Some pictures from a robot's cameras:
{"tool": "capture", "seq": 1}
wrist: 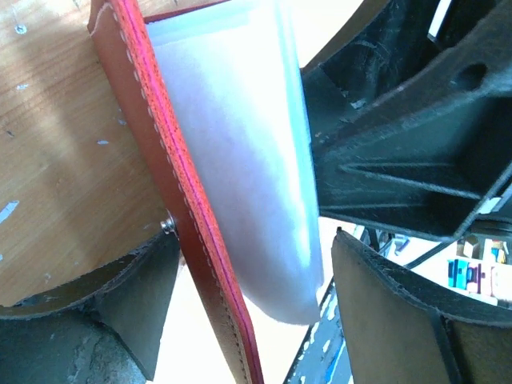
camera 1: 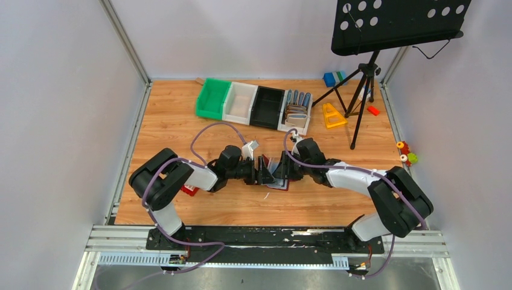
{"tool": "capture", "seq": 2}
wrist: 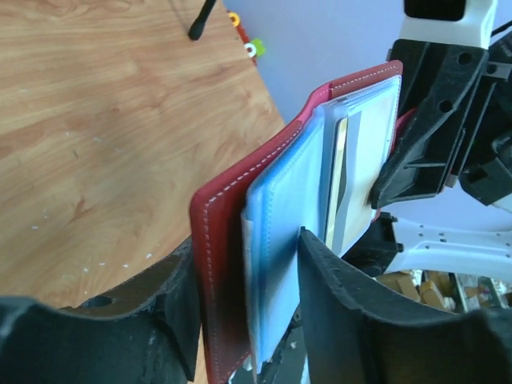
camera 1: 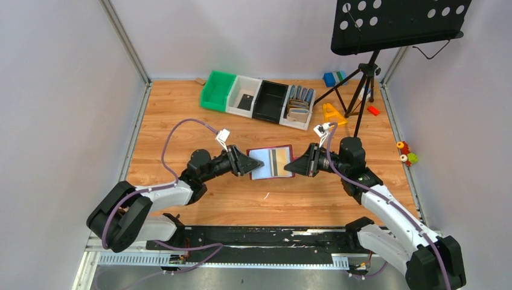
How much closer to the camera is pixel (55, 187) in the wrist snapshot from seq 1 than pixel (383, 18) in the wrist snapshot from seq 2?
51 cm
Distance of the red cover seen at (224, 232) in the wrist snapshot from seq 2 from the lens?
10 cm
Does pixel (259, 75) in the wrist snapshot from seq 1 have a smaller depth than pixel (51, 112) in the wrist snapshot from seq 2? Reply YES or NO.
YES
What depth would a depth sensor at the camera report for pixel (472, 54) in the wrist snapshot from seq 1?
9 cm
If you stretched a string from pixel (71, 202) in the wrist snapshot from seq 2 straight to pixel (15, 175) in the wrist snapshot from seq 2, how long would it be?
4 cm
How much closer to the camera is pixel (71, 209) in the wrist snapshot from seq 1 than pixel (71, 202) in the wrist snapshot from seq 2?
14 cm
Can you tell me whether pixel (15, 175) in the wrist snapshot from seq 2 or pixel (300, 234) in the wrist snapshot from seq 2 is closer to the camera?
pixel (300, 234) in the wrist snapshot from seq 2
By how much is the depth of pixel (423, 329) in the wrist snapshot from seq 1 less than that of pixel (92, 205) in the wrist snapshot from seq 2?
20 cm
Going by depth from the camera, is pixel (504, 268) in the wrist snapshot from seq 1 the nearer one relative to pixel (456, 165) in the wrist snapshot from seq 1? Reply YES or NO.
NO
